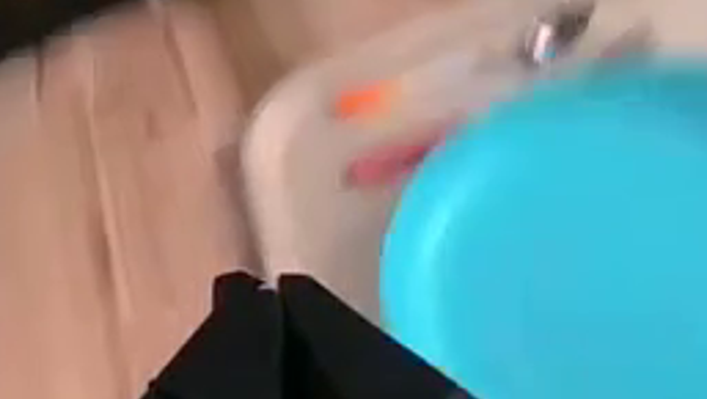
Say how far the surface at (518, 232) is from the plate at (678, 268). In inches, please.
~3.1in
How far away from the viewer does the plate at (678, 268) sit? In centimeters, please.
~47.6cm
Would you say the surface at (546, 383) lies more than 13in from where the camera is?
Yep
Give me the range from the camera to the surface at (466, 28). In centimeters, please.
~62.4cm
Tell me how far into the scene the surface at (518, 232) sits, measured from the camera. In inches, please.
~20.1in
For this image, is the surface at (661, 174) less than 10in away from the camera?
Nope
